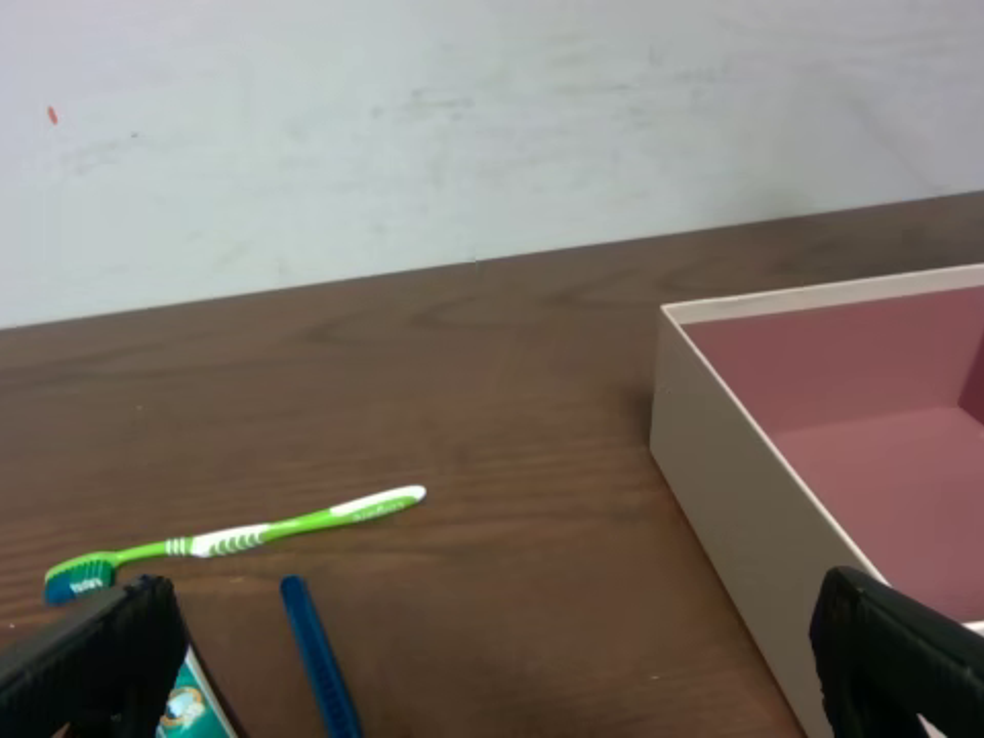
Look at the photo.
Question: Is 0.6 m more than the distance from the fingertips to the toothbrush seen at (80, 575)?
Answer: yes

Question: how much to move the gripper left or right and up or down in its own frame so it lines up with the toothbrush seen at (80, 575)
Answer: 0.190 m left, then 0.153 m down

